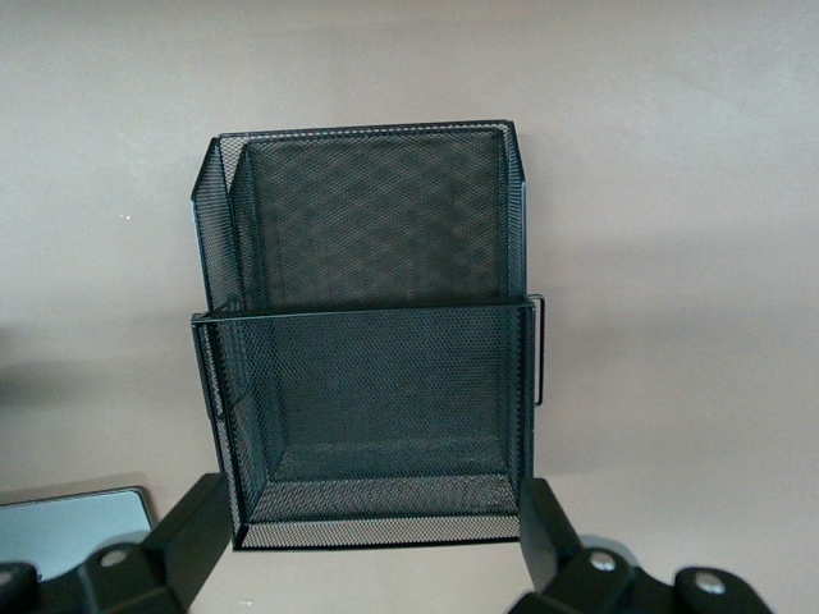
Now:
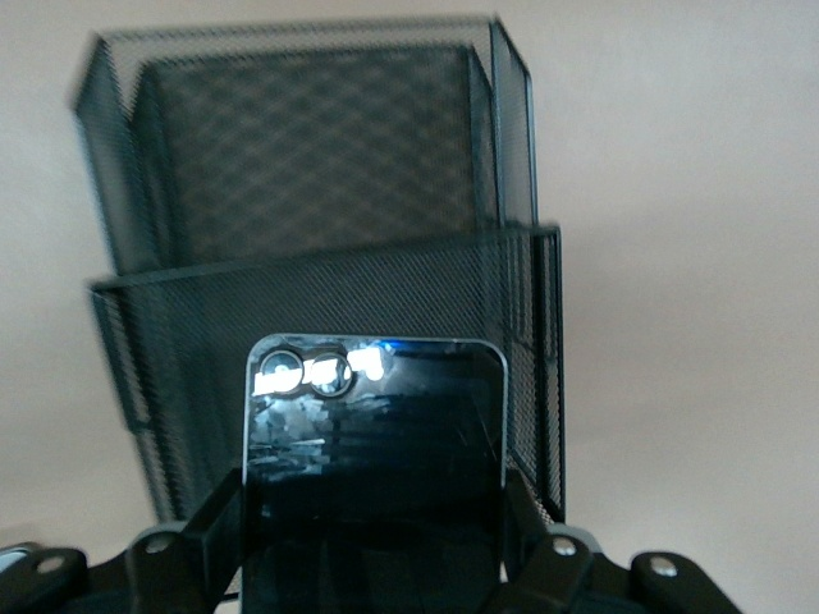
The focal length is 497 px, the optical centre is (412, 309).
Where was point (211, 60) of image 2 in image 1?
[293, 141]
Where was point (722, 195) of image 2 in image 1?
[738, 263]
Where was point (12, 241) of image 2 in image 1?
[146, 267]
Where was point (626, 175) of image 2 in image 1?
[641, 242]
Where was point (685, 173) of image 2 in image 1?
[700, 242]
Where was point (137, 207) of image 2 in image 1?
[229, 258]
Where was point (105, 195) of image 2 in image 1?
[207, 255]
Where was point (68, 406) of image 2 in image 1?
[172, 391]
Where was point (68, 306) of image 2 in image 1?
[178, 317]
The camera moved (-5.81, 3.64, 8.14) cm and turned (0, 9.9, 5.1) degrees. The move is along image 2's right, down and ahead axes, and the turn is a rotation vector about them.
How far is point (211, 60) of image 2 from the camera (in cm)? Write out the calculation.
Match in image 1: (293, 141)
Lens distortion: small
Corrected for the turn = (293, 141) rotated by (0, -9.9, -5.1) degrees = (182, 146)
Disparity in y = 146 - 60 = 86 px
Pixels from centre = 146 - 309 = -163 px
Depth = (focal length * move down - pixels from centre * move ahead) / disparity = (497 * 3.64 - (-163) * 8.14) / 86 = (1809.08 - (-1326.82)) / 86 = 3135.9 / 86 = 36.5 cm
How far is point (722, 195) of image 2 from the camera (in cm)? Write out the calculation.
Match in image 1: (738, 263)
Lens distortion: small
Corrected for the turn = (738, 263) rotated by (0, -9.9, -5.1) degrees = (622, 244)
Disparity in x = 622 - 722 = -100 px
Pixels from centre = 622 - 412 = 210 px
Depth = (focal length * move right - pixels from centre * move ahead) / disparity = (497 * (-5.81) - 210 * 8.14) / (-100) = (-2887.57 - 1709.4) / (-100) = -4596.97 / (-100) = 46.0 cm
